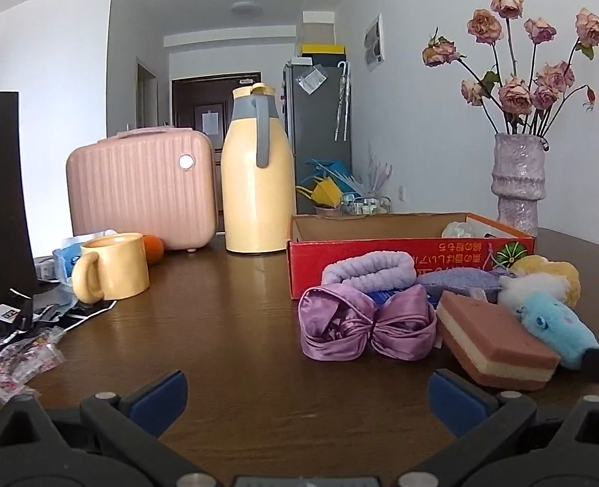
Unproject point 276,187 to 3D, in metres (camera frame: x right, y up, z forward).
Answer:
(-0.041, 0.100, 0.680)

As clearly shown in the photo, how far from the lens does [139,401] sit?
0.331 ft

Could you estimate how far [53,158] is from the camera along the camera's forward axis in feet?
8.368

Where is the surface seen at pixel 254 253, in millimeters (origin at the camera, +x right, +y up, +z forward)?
(-82, -19, 688)

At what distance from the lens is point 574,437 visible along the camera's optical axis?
0.059 m

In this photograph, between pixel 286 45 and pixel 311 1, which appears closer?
pixel 311 1

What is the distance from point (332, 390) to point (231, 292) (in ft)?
0.833

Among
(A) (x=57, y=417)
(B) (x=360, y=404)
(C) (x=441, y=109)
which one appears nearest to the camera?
(A) (x=57, y=417)

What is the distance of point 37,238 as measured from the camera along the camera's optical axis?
265.2 centimetres

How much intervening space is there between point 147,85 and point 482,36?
409.0 centimetres

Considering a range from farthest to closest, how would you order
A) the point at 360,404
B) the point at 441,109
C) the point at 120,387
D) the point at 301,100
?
the point at 301,100 → the point at 441,109 → the point at 120,387 → the point at 360,404

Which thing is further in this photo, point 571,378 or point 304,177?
point 304,177

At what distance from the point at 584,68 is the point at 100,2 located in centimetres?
323.3

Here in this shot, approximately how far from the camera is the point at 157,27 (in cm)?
377.9

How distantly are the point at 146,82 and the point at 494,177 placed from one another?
404.9cm

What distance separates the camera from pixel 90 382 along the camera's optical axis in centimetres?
27.4

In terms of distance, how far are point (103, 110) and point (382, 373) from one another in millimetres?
2986

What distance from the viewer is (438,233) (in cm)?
66.3

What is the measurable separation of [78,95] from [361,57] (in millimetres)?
2254

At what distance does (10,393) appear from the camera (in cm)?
23.2

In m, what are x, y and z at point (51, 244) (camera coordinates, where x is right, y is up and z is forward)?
(-2.052, 0.039, 2.675)

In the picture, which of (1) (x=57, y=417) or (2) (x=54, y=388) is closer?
(1) (x=57, y=417)

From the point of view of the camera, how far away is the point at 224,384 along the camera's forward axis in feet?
0.913
